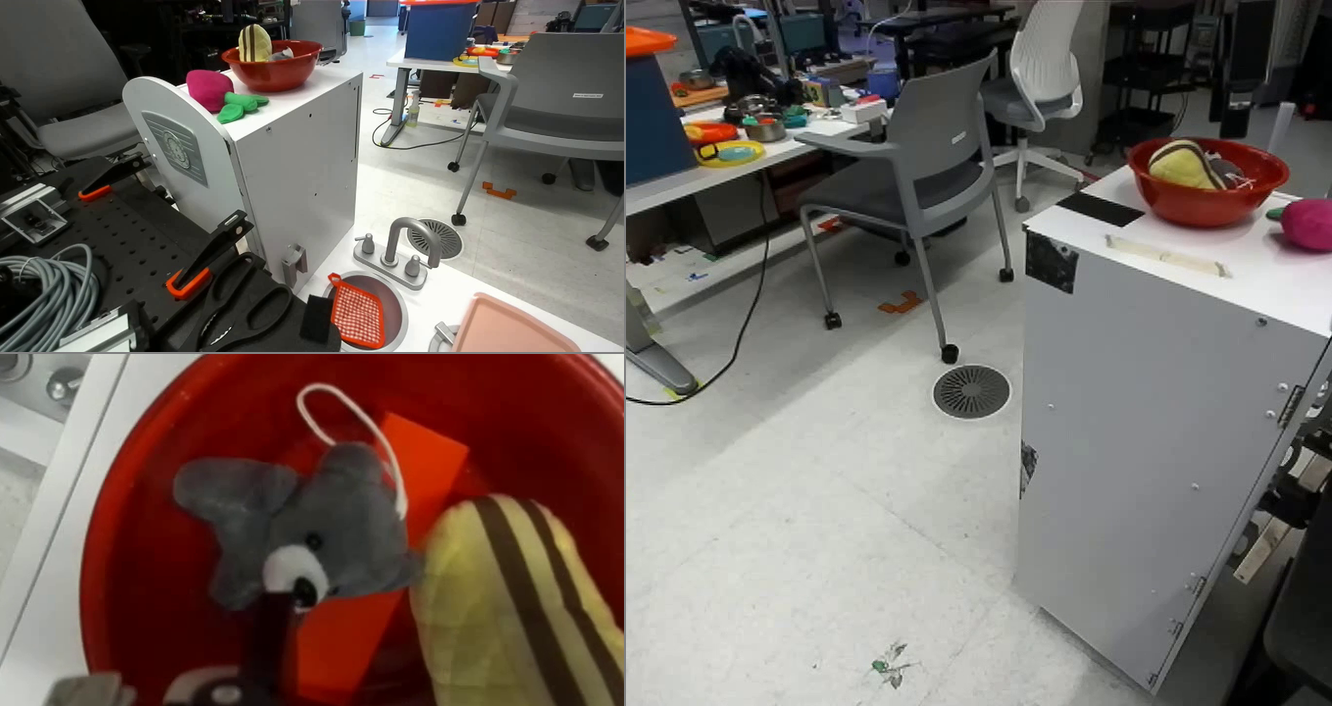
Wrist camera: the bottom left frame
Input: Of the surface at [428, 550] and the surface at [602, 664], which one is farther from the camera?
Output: The surface at [428, 550]
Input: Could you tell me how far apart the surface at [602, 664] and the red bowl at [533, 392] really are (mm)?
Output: 72 mm
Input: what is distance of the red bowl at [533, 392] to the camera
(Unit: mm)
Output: 197 mm
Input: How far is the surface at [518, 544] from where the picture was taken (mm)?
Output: 199 mm
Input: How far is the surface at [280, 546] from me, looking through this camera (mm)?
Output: 198 mm
